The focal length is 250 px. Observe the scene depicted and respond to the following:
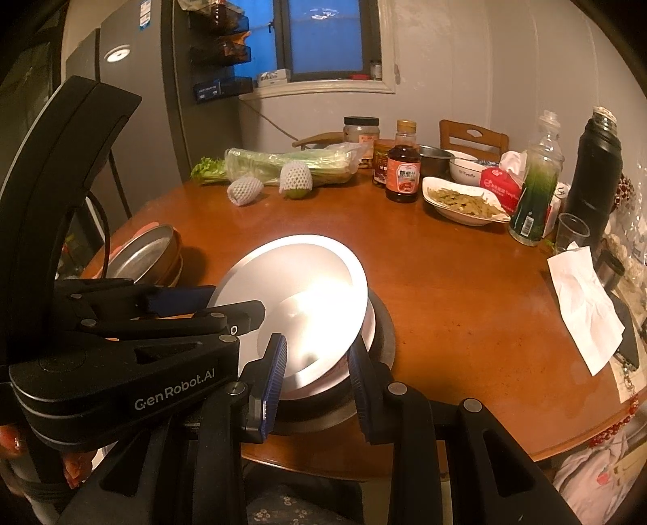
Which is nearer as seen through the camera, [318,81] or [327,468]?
[327,468]

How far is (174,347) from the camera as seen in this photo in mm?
70

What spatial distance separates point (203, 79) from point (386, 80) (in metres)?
0.957

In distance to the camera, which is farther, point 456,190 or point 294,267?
point 456,190

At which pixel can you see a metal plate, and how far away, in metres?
(146,259), 0.275 metres

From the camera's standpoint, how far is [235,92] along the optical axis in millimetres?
892

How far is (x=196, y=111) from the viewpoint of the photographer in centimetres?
86.0

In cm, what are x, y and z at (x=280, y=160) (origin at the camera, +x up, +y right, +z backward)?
(22.5, -7.5, -44.5)

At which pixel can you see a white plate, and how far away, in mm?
[299,279], 182 mm

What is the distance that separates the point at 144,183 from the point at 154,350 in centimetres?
125.3

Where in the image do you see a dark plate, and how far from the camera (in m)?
(384, 335), 0.165 m

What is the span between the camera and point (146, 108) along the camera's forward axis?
26.25 inches

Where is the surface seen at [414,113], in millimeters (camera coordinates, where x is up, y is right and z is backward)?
(929, 541, -1127)

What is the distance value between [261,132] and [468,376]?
157.9 centimetres

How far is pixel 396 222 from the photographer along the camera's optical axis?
1.208 ft

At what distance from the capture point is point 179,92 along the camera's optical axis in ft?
2.321

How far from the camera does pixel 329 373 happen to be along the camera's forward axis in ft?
0.376

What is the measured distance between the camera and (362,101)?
1139 mm

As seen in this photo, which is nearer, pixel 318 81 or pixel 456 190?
pixel 456 190

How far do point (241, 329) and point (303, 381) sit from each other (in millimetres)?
48
